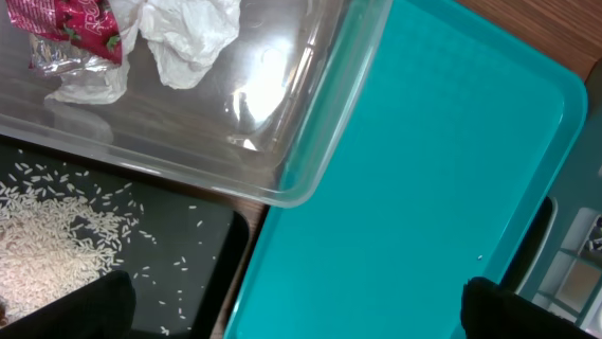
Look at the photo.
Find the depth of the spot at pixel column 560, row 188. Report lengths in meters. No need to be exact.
Approximately 0.39 meters
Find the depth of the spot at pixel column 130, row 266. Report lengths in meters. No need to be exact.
Approximately 0.31 meters
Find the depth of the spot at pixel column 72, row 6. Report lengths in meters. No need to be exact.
Approximately 0.21 meters
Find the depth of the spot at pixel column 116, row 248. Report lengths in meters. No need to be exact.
Approximately 0.30 meters
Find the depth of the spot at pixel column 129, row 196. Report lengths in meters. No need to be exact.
Approximately 0.29 meters
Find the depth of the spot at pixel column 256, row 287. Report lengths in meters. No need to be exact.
Approximately 0.34 meters
